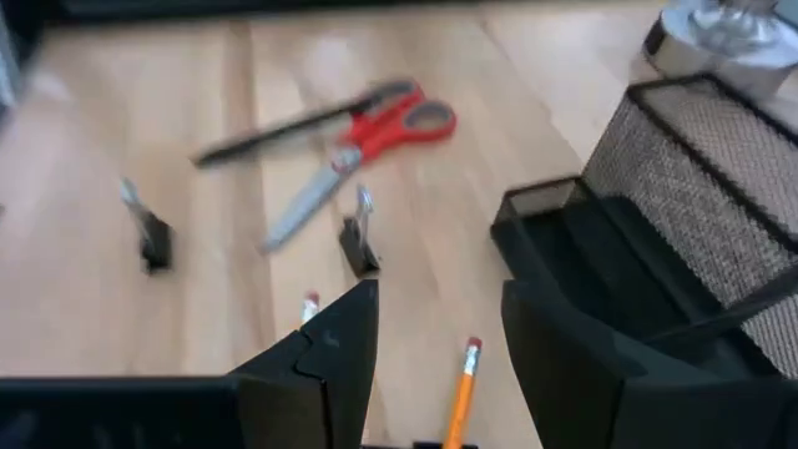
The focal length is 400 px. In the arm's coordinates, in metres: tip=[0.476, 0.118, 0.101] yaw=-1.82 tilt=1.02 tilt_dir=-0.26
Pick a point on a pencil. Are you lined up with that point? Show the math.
Pencil: at (461, 399)
Going straight down, the gripper lands at: (418, 403)
Offset right in the picture ≈ 0.020 m
Offset up in the picture ≈ 0.001 m
Picture right, in the arm's axes = (cos(yaw), sin(yaw)) = (cos(-1.82), sin(-1.82)) = (-0.247, -0.969)
Picture up, in the arm's axes = (-sin(yaw), cos(yaw)) = (0.969, -0.247)
Move = offset right · picture right + offset up · picture up = 0.020 · (-0.247, -0.969) + 0.001 · (0.969, -0.247) = (-0.004, -0.020) m
New position = tip + move = (0.476, 0.118) + (-0.004, -0.020) = (0.472, 0.098) m
Distance to move = √((-0.004)² + (-0.020)²) = 0.02040 m
Lined up (within 0.02 m)? 0.02040 ≥ 0.02, so no
